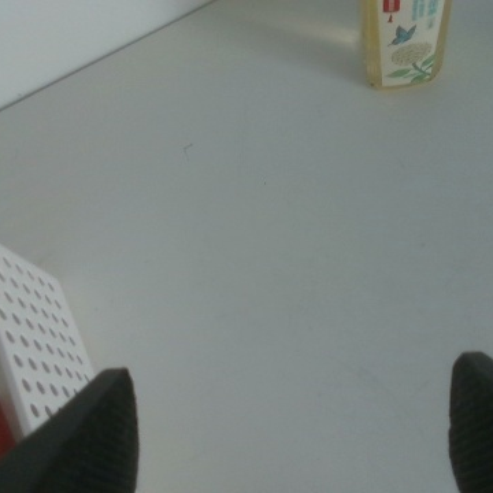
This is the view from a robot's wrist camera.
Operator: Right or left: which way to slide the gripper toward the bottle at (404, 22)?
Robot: right
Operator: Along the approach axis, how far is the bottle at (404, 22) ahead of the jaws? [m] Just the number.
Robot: 0.357
